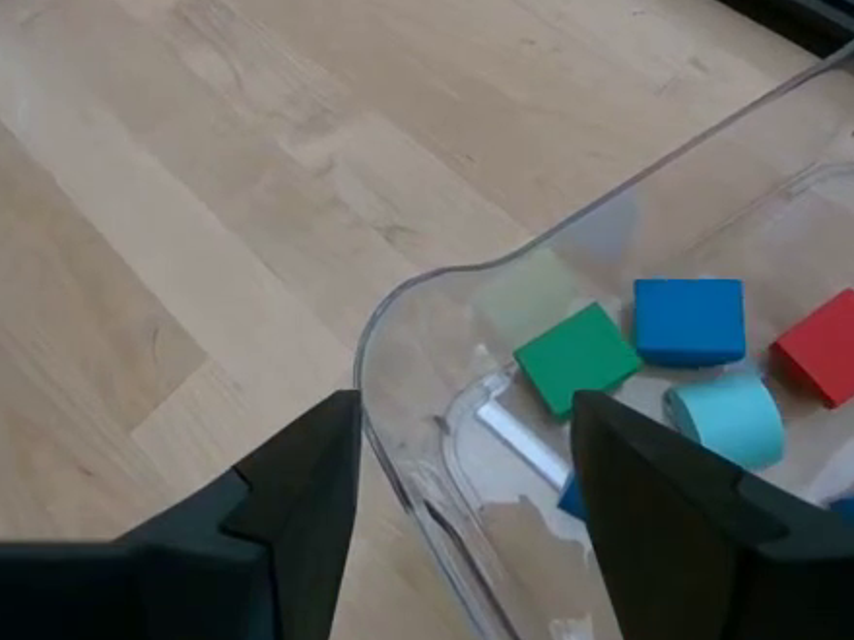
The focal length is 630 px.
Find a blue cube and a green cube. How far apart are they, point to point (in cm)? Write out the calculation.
Blue cube: at (689, 309), depth ≈ 23.6 cm
Green cube: at (583, 357), depth ≈ 23.6 cm
Offset across the image ≈ 4.4 cm
Depth offset = 23.6 - 23.6 = 0.0 cm
Straight-line distance = sqrt(offset across the image^2 + depth offset^2) = sqrt(4.4^2 + 0.0^2) = 4.4 cm
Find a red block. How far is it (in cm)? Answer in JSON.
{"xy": [845, 344], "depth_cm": 22.6}
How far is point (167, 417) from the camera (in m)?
0.276
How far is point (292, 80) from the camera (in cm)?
33.2
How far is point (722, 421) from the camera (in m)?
0.220
